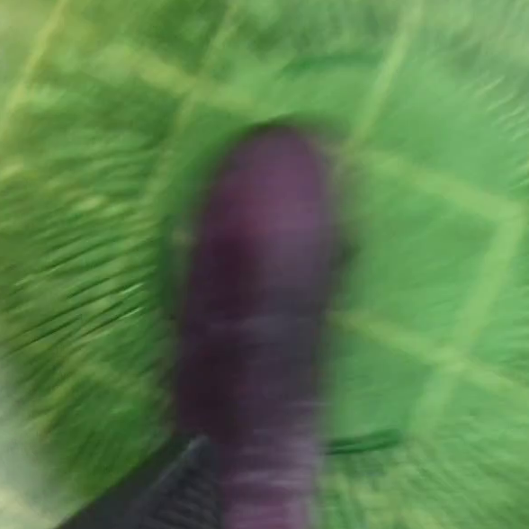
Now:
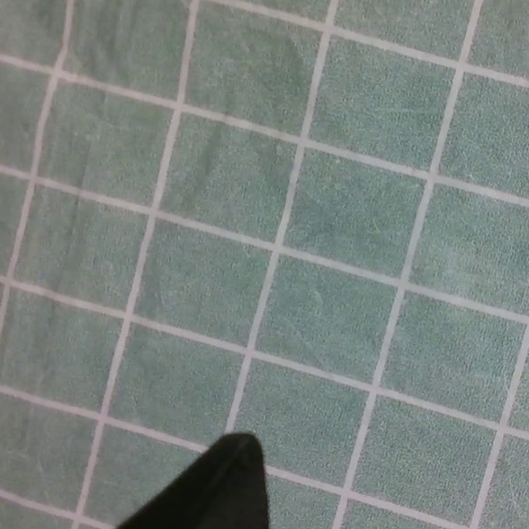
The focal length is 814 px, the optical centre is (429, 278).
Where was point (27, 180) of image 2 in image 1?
out of view
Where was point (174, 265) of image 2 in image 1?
out of view
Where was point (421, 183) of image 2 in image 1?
out of view
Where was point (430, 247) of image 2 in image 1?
out of view
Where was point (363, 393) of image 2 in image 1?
out of view
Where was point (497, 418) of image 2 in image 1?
out of view
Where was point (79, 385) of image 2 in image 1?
out of view
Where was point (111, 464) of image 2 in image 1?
out of view
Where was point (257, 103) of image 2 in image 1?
out of view
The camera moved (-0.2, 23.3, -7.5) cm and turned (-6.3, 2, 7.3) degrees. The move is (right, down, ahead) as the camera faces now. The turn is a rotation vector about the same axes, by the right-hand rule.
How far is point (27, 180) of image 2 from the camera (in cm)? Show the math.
Match in image 1: out of view, so can't triangulate
Estimated depth ≈ 31.1 cm
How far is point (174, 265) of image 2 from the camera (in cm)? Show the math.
Match in image 1: out of view, so can't triangulate
Estimated depth ≈ 30.7 cm
